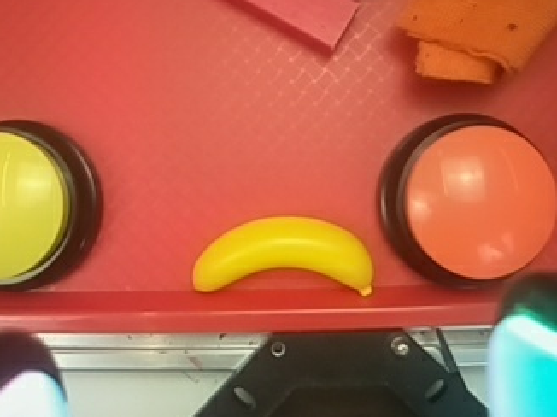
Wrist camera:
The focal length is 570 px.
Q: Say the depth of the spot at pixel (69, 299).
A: 30.2 cm from the camera.
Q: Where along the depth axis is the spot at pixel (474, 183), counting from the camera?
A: 27.0 cm.
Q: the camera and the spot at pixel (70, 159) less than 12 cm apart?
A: no
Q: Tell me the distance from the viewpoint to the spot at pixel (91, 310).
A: Its depth is about 29.4 cm.
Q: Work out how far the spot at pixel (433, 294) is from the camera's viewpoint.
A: The camera is 29.7 cm from the spot at pixel (433, 294).
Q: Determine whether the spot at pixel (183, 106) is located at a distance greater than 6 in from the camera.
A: yes
